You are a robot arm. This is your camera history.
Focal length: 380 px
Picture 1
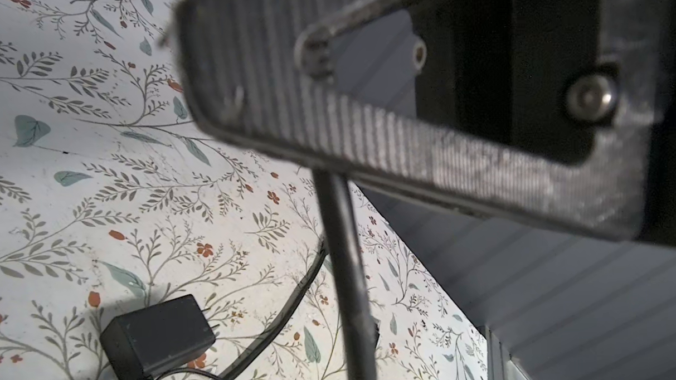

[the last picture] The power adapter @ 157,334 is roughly 0.037 m across.
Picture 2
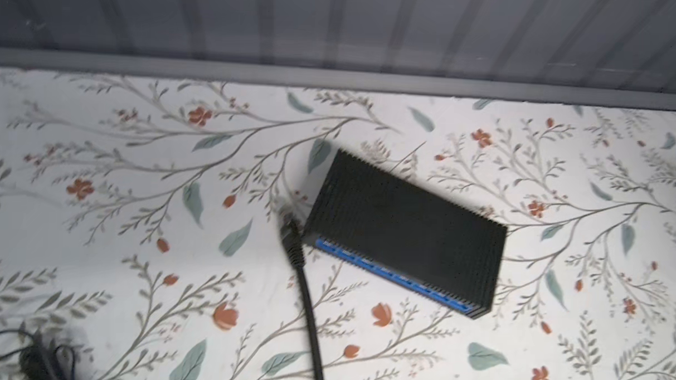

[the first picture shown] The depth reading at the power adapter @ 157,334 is 0.214 m.
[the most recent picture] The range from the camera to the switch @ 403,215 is 0.268 m.
